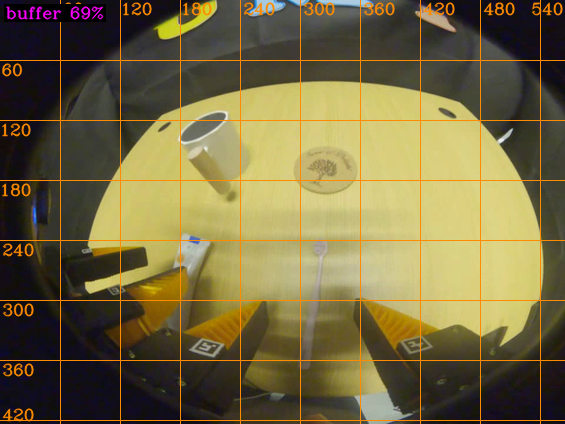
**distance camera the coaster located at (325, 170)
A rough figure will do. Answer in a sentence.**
The scene depth at the coaster located at (325, 170) is 26 cm.

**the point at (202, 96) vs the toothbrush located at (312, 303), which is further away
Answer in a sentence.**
Of the point at (202, 96) and the toothbrush located at (312, 303), the one sitting further away is the point at (202, 96).

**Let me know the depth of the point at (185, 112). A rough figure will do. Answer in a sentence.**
In this image, the depth of the point at (185, 112) is roughly 53 cm.

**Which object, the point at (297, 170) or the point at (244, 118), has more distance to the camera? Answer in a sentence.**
In this photo, of the point at (297, 170) and the point at (244, 118), the more distant one is the point at (244, 118).

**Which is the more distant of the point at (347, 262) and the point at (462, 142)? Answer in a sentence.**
Comparing the point at (462, 142) and the point at (347, 262), the more distant object is the point at (462, 142).

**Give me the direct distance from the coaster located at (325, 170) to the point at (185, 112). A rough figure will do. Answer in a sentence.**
Going straight from the coaster located at (325, 170) to the point at (185, 112) covers 60 cm.

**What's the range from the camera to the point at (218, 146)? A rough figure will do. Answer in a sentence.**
The point at (218, 146) appears at a camera distance of 22 cm.

